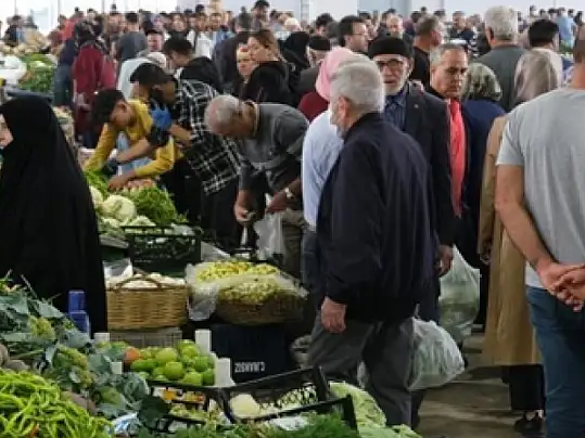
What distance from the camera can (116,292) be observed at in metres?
6.94

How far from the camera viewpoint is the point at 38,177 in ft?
18.2

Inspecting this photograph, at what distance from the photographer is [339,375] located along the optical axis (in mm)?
5640

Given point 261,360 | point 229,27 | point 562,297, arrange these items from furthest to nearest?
point 229,27, point 261,360, point 562,297

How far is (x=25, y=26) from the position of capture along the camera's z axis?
28742mm

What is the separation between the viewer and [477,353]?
8.67 m

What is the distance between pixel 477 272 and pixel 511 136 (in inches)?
92.2

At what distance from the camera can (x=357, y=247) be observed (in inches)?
212

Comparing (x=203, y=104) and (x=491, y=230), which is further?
(x=203, y=104)

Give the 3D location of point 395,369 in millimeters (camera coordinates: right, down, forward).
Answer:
(382, 556, 5731)

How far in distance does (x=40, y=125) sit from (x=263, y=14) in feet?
45.0

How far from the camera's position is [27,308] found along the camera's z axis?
4.72 meters

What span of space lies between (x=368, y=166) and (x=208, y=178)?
3.47m

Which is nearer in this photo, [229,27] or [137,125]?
[137,125]

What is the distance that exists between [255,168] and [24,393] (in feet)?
13.9

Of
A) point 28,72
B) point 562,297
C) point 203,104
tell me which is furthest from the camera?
point 28,72

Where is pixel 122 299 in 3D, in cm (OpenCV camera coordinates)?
(-76, 36, 695)

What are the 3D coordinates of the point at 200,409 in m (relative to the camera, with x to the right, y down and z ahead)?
(-0.29, 0.60, 4.91)

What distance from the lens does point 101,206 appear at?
8.51 m

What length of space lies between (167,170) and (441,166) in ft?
11.2

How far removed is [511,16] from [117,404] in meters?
4.84

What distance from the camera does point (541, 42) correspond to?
8.43 m
